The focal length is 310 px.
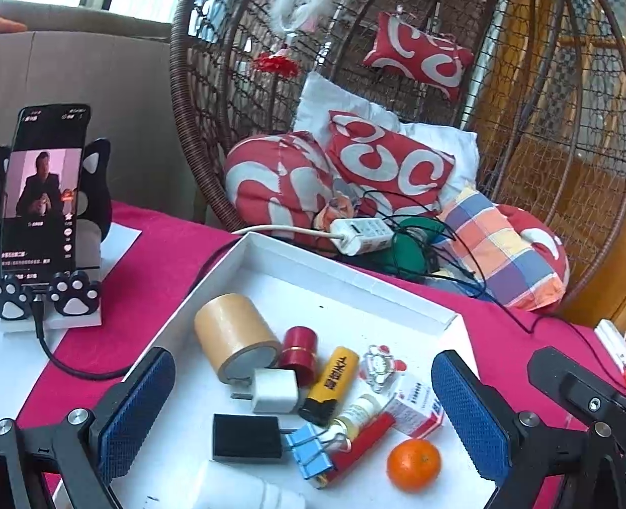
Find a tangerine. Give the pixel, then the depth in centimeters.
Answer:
[414,465], 16.0 centimeters

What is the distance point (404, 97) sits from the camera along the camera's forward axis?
2.882ft

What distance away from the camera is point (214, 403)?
0.188 meters

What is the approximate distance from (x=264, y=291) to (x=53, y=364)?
0.687 feet

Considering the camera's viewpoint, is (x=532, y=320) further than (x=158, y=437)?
Yes

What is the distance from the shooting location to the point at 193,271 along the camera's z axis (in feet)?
0.965

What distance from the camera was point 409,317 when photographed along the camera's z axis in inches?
12.66

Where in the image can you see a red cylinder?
(302, 354)

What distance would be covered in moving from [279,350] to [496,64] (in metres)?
1.086

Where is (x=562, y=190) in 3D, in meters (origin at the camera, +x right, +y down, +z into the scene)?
(0.664, -0.178, 0.613)

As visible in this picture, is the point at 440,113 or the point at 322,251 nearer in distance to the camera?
the point at 322,251

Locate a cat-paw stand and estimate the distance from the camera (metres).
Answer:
[99,190], 0.225 metres

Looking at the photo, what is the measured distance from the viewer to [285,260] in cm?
31.9

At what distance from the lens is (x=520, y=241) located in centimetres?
52.1

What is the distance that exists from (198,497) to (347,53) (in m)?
0.990

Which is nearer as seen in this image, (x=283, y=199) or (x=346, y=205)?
(x=283, y=199)

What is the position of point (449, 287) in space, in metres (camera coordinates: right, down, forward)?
(0.241, 0.056, 0.506)

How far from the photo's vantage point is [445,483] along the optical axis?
176mm

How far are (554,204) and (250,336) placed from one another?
82.6cm

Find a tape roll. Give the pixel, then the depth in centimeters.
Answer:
(234, 337), 18.8 centimeters

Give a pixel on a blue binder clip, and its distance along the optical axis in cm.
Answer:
(307, 450), 15.7 cm

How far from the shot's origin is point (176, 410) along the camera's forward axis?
17.2 centimetres

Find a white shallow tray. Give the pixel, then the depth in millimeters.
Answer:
(357, 286), 320 millimeters
